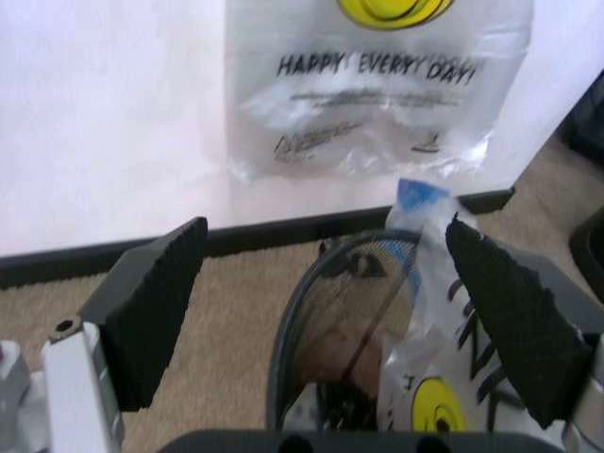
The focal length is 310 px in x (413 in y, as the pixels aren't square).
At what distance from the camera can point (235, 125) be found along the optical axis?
30.6 cm

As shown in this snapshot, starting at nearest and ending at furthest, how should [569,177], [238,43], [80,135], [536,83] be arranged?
[238,43], [80,135], [536,83], [569,177]

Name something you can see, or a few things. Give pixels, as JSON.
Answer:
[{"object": "trash bin", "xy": [311, 311]}, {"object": "draped garbage bag", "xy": [429, 311]}]

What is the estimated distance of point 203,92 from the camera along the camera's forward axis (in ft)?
1.118

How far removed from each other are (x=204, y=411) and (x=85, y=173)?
0.273 m

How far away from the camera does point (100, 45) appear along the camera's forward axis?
284 mm

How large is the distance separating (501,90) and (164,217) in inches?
17.77

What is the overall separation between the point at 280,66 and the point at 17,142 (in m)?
0.282

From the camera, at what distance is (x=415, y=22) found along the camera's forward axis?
0.303 meters

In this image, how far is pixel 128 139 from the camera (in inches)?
13.77

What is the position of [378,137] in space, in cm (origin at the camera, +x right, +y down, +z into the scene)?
(9.2, -8.0, 35.8)

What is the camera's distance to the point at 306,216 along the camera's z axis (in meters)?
0.543

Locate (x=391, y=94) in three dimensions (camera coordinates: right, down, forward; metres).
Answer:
(0.099, -0.109, 0.334)

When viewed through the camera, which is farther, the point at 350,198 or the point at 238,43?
the point at 350,198

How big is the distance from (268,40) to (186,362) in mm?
346

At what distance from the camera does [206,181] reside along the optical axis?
423mm

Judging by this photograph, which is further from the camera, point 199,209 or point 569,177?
point 569,177

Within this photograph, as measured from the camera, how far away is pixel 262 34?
26.5cm
